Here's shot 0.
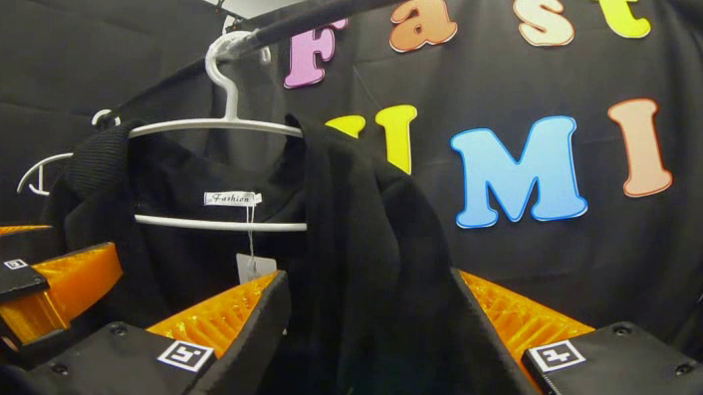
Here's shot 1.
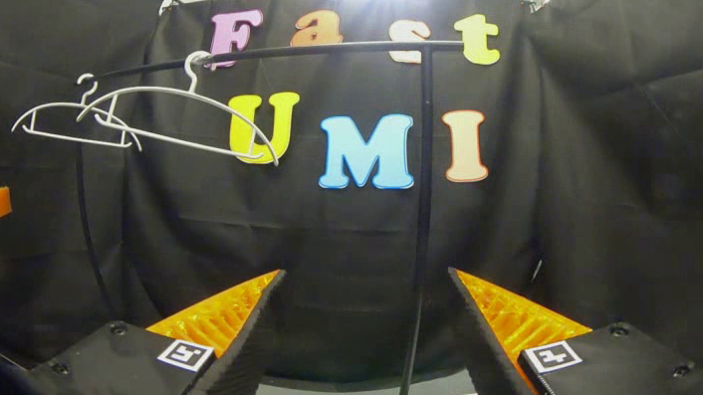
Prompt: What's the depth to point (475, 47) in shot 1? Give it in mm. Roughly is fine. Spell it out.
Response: one thousand sixty-four millimetres

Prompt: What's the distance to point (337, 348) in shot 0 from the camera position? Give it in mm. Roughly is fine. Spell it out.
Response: two hundred sixty-three millimetres

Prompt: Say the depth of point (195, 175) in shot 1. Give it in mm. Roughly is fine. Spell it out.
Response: one thousand one hundred thirty-two millimetres

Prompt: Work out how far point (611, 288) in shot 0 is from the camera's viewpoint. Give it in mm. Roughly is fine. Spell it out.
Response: six hundred nineteen millimetres

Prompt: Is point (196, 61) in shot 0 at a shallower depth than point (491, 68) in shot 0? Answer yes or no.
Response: yes

